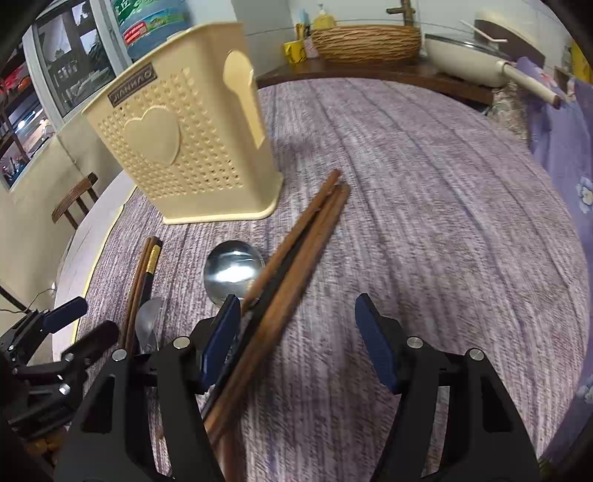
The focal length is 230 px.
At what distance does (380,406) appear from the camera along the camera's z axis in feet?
0.29

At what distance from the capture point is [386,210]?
0.17 m

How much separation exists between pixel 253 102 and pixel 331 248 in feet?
0.41

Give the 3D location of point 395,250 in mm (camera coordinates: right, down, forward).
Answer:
(67, 7, 146)

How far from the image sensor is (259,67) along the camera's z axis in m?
0.69

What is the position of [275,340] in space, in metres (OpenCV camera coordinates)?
(-0.013, 0.060, 0.126)

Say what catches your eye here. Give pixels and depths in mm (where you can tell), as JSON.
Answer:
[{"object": "cream pan", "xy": [471, 59]}, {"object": "cream utensil holder", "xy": [185, 148], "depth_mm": 139}, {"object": "wicker basket", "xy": [367, 41]}, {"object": "steel spoon", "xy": [234, 271], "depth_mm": 140}]

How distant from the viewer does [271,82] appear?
62.6cm

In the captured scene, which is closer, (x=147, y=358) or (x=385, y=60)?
(x=147, y=358)

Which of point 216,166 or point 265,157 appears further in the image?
point 265,157

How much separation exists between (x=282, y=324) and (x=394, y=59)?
737 millimetres

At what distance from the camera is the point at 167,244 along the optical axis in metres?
0.20

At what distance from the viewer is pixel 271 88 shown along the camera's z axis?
0.48m

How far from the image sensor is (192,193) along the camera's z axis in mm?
178

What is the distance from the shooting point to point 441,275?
0.13 metres

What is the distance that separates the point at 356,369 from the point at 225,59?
192mm

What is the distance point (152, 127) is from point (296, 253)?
13.7 centimetres
